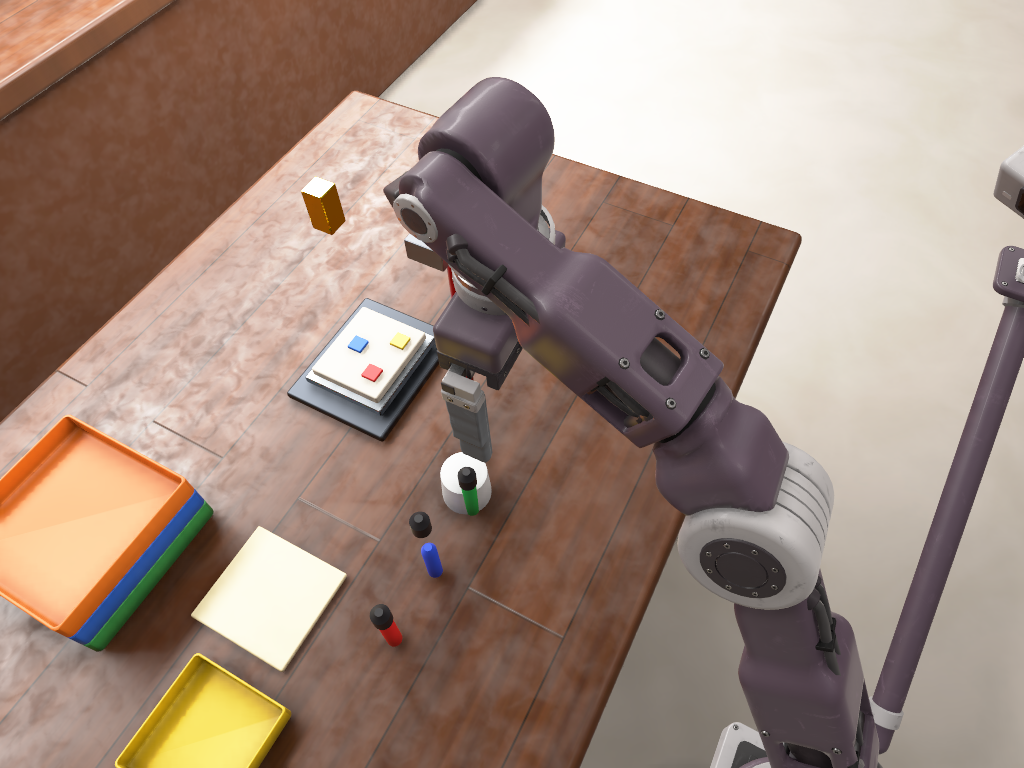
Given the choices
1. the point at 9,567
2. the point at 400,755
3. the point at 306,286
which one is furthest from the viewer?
the point at 306,286

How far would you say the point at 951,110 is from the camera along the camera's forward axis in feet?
9.273

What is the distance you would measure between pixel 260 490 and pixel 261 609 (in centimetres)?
17.7

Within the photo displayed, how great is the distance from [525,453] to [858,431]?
1374 millimetres

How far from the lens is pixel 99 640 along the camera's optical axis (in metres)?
0.892

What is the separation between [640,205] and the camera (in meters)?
1.341

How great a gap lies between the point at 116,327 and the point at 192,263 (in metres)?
0.172

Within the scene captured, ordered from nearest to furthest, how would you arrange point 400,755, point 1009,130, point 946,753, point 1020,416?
point 400,755, point 946,753, point 1020,416, point 1009,130

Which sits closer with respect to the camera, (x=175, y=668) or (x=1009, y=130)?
(x=175, y=668)

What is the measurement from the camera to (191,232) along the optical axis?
231.2 cm

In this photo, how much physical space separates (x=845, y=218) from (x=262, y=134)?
2.037m

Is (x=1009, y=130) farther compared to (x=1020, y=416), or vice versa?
(x=1009, y=130)

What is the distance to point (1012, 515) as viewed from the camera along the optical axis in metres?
1.881

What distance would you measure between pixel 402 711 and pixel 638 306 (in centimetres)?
69.8

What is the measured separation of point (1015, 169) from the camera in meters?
0.514

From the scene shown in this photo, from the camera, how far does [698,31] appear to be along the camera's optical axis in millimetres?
3174

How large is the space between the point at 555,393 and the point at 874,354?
1.492 m

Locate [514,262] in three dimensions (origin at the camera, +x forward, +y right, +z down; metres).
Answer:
(0.344, 0.001, -0.058)

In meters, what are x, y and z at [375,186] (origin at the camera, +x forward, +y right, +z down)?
(1.386, -0.265, -0.383)

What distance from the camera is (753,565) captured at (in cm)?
36.5

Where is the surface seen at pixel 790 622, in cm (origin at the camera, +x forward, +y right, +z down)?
(39.8, 15.5, 13.3)

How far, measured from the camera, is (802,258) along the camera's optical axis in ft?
7.887

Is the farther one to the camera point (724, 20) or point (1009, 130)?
point (724, 20)
